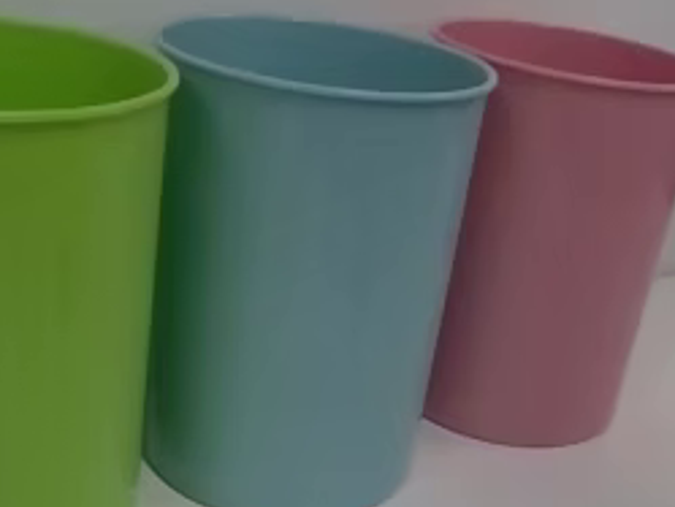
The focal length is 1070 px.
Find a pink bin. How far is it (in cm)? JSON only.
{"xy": [576, 183], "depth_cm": 56.5}
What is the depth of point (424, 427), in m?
0.648
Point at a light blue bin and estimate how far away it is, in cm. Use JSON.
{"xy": [310, 220], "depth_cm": 46.4}
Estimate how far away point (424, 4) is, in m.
0.658
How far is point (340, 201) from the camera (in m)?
0.462
